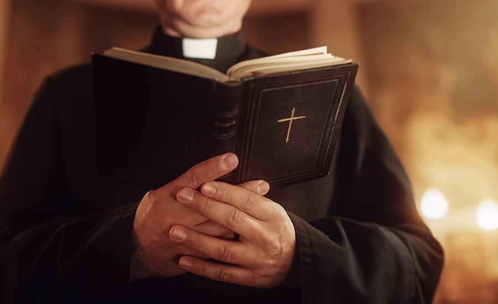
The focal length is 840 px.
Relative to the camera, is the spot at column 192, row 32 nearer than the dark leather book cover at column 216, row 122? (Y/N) N
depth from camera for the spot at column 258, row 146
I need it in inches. roughly 33.3 inches
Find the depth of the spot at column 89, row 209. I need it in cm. roughly 104.1 centimeters
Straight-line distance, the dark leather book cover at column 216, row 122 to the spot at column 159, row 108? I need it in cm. roughly 6.9 centimeters
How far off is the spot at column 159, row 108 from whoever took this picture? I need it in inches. roughly 33.0 inches
